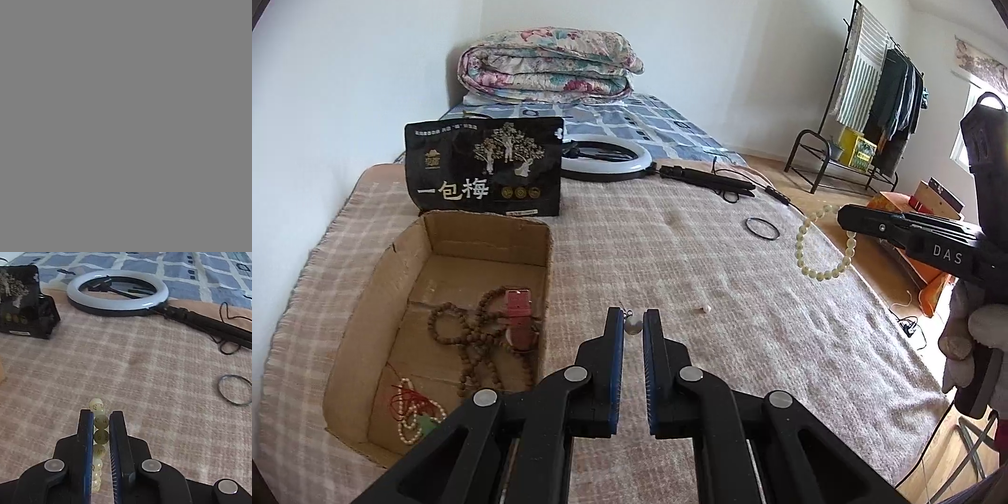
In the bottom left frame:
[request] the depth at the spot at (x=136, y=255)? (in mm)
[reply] Roughly 877 mm from the viewpoint.
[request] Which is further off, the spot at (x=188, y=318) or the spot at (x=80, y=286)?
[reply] That would be the spot at (x=80, y=286).
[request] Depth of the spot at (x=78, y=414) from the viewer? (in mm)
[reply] Its depth is about 346 mm.
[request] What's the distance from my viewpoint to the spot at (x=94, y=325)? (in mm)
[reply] Depth: 499 mm.
